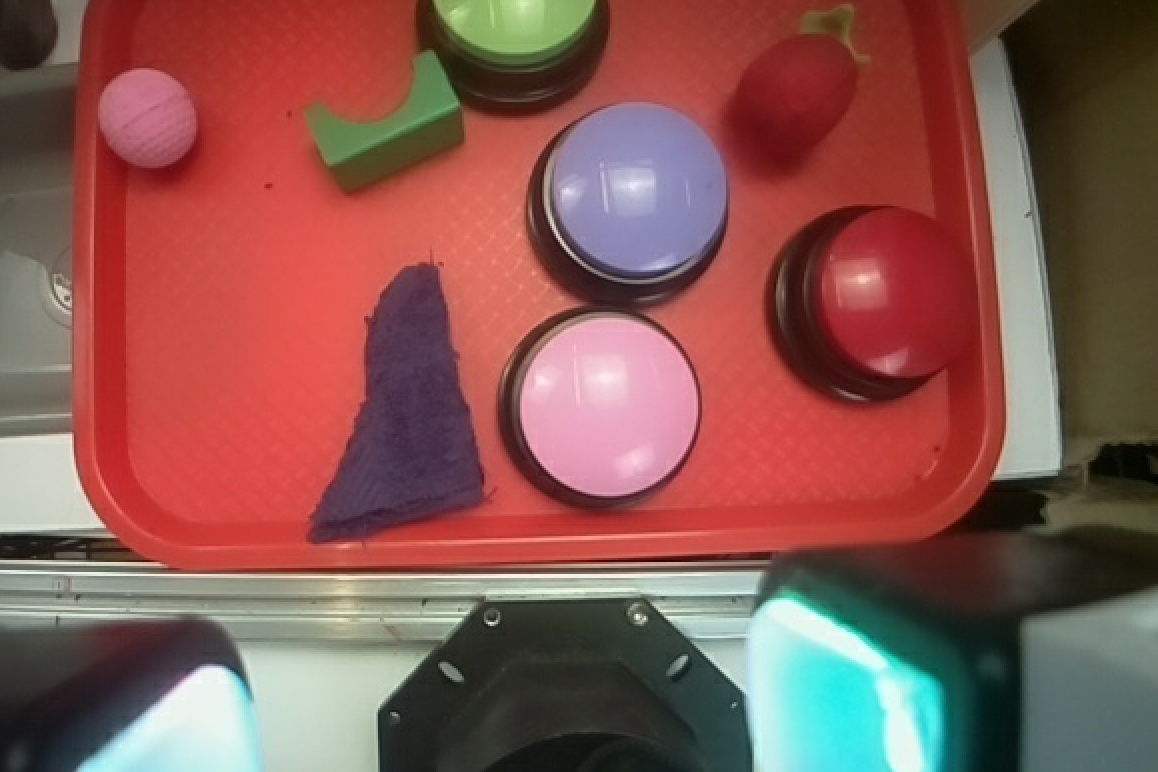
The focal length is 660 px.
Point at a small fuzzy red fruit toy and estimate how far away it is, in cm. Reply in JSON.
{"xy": [791, 93], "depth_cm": 25.7}
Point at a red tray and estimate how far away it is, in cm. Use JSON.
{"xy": [239, 371], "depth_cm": 29.5}
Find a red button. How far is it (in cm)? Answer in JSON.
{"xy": [879, 299], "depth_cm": 26.2}
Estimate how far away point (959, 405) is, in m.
0.293
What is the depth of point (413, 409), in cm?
28.7
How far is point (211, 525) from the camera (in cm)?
29.2
